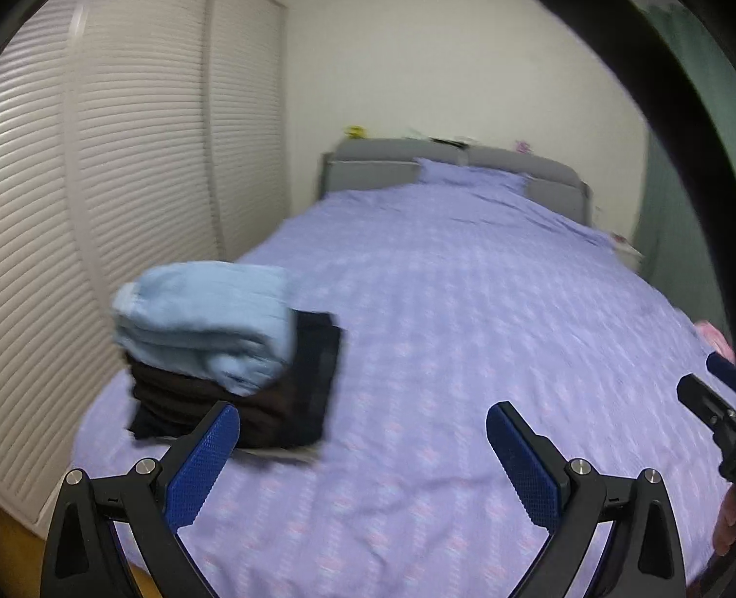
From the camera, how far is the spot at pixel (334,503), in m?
0.302
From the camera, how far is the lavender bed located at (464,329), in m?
0.588
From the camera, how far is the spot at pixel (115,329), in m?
0.301
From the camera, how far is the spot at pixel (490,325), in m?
0.596
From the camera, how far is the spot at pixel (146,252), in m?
1.089
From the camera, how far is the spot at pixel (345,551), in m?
0.249
